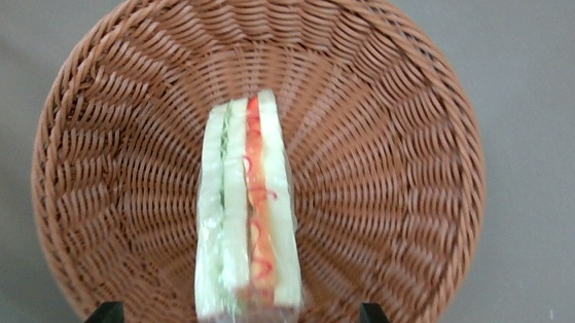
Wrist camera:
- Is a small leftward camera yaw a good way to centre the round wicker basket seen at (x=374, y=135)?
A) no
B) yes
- A
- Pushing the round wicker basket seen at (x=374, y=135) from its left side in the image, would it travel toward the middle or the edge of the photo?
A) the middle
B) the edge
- B
